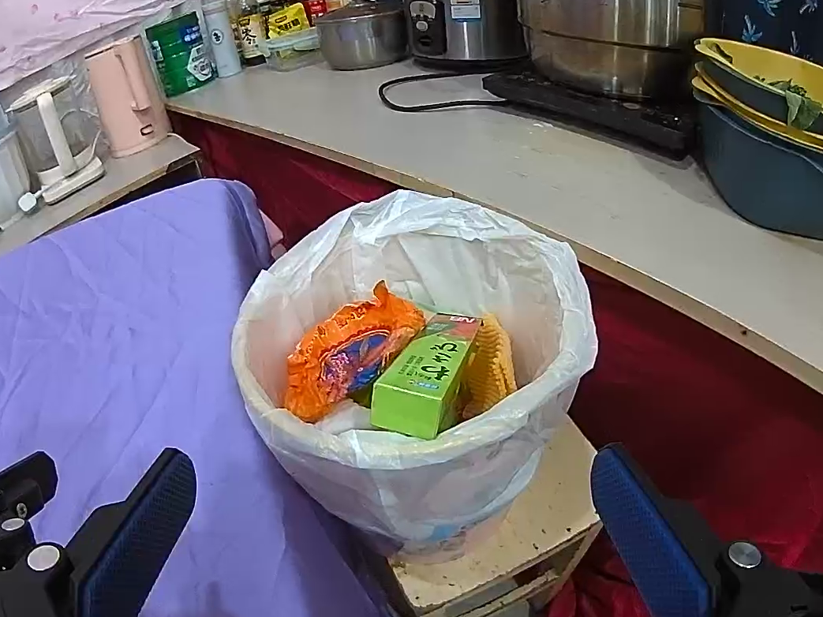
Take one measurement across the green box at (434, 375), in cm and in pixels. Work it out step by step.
Real size ≈ 4.2 cm
Edge pixels: (391, 365), (460, 381)
Size in pixels = √((460 − 391)² + (381 − 365)²) = 71 px
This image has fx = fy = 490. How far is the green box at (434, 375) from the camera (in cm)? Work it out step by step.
Distance from the camera = focal length × real size ÷ size in pixels = 490 × 4.2 ÷ 71 = 29.0 cm
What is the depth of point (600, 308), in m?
0.44
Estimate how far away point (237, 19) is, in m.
0.96
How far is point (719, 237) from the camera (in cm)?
35.3
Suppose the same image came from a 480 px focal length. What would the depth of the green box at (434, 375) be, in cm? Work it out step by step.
Distance from the camera = focal length × real size ÷ size in pixels = 480 × 4.2 ÷ 71 = 28.4 cm
